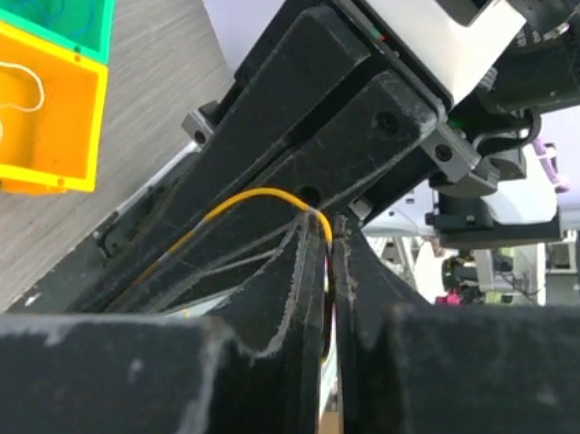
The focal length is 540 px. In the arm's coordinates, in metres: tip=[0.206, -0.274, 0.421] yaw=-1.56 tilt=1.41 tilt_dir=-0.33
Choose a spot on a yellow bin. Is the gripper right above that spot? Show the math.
Yellow bin: pixel (45, 149)
Where the gripper would land: (239, 226)
Gap right in the image ≈ 0.182 m (measured in the arm's xy plane; from this camera angle, the point appears left of the landing spot)
Gap up in the image ≈ 0.128 m
Image right, in the arm's axes = (cos(yaw), sin(yaw)) = (cos(-1.56), sin(-1.56)) = (0.011, -1.000)
Image up, in the arm's axes = (-sin(yaw), cos(yaw)) = (1.000, 0.011)
Move = gap right × image right + gap up × image up = 0.182 × (0.011, -1.000) + 0.128 × (1.000, 0.011) = (0.130, -0.181) m
Target = tip + move = (0.206, -0.274) + (0.130, -0.181) = (0.336, -0.455) m
Length of the move = √(0.130² + (-0.181)²) = 0.223 m
Lined up (within 0.02 m)? 0.223 ≥ 0.02, so no
